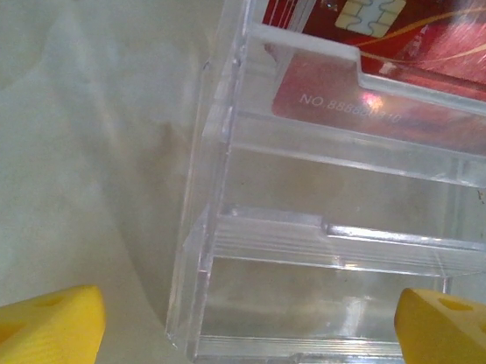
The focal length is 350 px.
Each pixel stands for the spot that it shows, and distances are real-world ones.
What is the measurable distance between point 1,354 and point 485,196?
0.17 meters

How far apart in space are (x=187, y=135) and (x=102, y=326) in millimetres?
62

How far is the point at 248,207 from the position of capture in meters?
0.12

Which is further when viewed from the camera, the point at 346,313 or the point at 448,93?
the point at 346,313

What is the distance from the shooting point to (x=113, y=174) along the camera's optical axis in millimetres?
111

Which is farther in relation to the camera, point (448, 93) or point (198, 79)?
point (198, 79)

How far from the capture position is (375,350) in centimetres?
13.1

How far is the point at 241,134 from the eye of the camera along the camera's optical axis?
11.2 cm

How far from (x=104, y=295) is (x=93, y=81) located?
6.9 centimetres

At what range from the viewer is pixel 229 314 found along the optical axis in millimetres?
119

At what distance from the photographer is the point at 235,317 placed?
0.12 metres

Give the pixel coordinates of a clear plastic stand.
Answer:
(340, 255)

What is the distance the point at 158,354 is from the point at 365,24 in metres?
0.11

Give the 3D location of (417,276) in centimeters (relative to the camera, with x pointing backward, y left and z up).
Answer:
(-13.4, -6.9, -3.7)

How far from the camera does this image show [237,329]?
0.12m

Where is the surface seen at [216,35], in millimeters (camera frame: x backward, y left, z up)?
(-117, 9, 50)

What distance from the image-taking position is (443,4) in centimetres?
6.2

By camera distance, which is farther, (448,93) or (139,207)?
(139,207)
